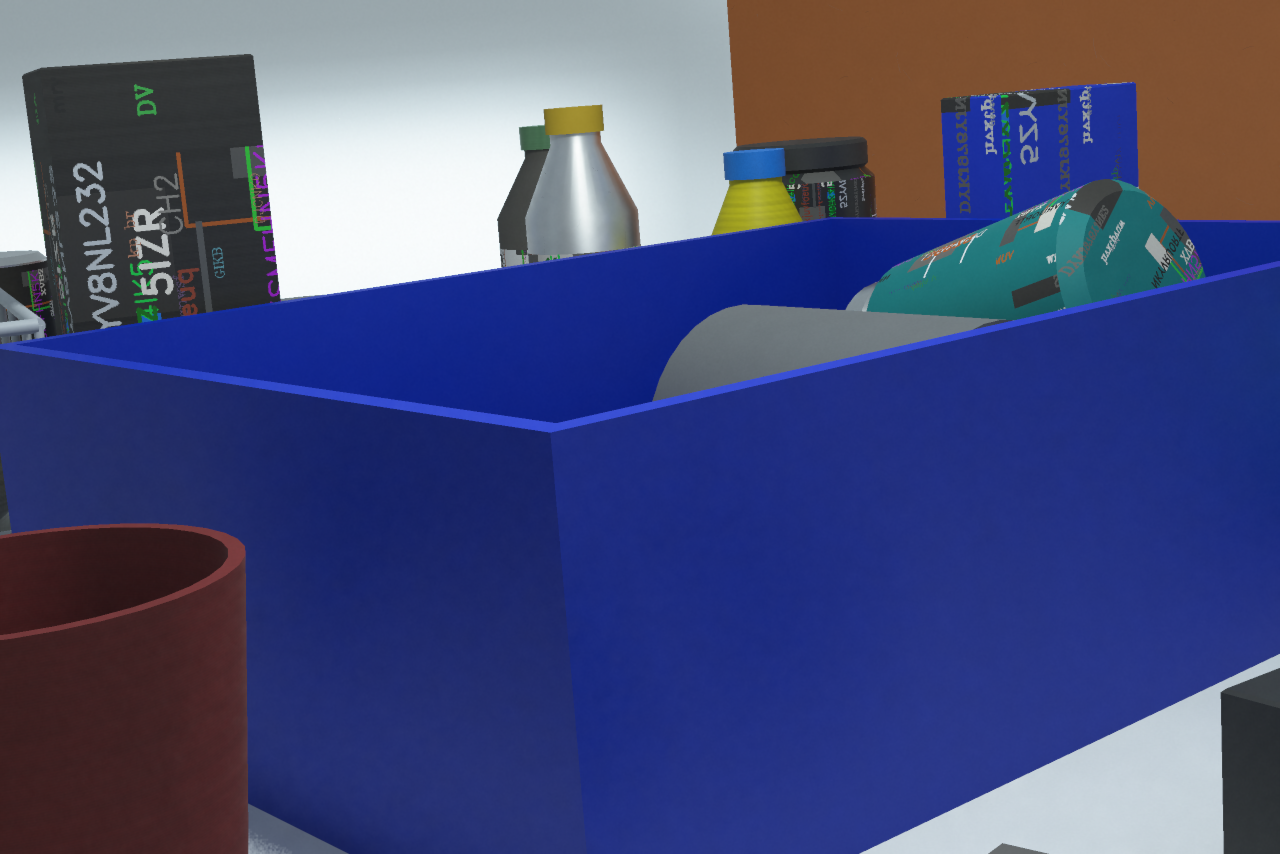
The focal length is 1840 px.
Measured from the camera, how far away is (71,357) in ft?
1.823

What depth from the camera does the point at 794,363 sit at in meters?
0.584

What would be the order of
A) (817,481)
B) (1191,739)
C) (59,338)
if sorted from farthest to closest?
(59,338)
(1191,739)
(817,481)

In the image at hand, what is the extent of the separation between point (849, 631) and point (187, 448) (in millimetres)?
189

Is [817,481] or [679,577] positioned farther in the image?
[817,481]

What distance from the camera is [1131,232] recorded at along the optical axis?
1.998 ft

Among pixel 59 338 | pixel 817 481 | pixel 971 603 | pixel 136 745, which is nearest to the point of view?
pixel 136 745

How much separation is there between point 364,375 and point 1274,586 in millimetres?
329

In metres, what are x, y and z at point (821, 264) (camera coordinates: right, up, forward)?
(0.083, 0.074, 0.842)

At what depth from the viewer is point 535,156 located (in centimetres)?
104.6

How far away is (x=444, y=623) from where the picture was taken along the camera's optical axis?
16.48 inches

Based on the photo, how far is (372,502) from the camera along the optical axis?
0.433 meters

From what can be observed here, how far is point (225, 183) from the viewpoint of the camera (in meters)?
0.664

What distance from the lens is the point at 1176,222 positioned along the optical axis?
24.61 inches

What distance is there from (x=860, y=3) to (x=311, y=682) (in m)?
1.246

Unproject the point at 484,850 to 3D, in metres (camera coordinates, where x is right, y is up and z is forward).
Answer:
(-0.036, -0.097, 0.423)

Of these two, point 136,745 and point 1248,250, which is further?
point 1248,250

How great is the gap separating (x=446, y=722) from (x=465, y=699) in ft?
0.038

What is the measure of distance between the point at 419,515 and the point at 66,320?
0.999ft

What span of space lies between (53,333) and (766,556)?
691 millimetres

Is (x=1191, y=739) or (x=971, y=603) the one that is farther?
(x=1191, y=739)

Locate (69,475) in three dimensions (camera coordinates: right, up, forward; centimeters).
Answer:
(-17.5, -1.5, 56.7)

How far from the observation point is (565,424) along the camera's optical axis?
383 mm
